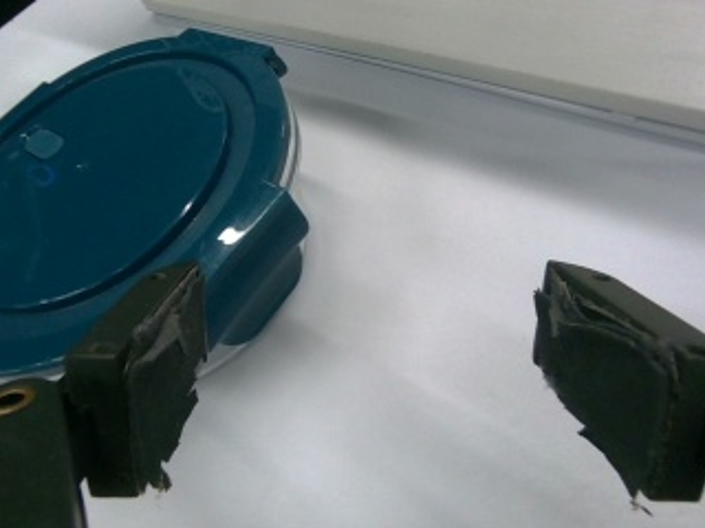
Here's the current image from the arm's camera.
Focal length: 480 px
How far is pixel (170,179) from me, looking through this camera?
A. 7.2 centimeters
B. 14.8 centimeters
B
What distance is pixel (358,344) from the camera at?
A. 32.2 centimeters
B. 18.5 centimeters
B
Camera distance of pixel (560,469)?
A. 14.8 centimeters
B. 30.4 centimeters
A
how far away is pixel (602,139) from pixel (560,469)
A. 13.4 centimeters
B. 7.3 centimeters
A
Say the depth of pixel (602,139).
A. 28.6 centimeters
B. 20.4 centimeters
B
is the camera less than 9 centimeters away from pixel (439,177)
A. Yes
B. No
B
